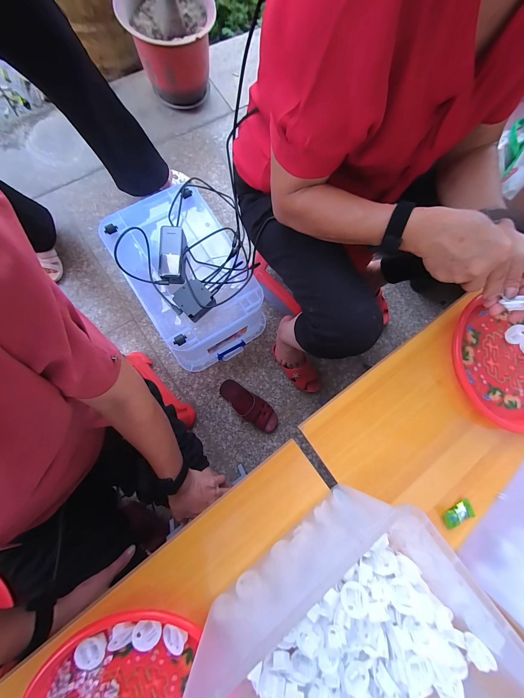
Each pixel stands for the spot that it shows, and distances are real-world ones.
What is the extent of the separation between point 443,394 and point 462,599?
10.61 inches

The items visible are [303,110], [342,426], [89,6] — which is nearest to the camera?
[303,110]

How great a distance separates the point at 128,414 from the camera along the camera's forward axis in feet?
1.066

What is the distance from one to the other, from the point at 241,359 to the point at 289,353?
181 mm

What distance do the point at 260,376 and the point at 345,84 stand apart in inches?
28.52

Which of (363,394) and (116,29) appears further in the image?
(116,29)

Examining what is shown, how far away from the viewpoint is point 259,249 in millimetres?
524

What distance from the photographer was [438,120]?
1.053 feet

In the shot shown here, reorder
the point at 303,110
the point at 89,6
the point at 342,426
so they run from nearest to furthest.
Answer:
the point at 303,110, the point at 342,426, the point at 89,6

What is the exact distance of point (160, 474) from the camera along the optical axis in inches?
15.48

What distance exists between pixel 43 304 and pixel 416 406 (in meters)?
0.481

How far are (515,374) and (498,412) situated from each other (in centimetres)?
7.9

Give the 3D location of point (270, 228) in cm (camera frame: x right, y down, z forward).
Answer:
(1.7, -22.7, 46.1)

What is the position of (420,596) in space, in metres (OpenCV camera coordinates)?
(0.206, 0.320, 0.316)

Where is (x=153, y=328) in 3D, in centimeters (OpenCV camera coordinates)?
(-37.1, -7.1, 83.6)

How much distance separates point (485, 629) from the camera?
0.300m

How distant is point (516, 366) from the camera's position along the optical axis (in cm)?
42.9

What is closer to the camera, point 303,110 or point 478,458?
point 303,110

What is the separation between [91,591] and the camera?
0.392 m

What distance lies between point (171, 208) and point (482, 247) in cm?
66.7

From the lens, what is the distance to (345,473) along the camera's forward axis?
368 millimetres

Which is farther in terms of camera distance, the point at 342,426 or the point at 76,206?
the point at 76,206

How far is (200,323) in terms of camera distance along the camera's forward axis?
628mm
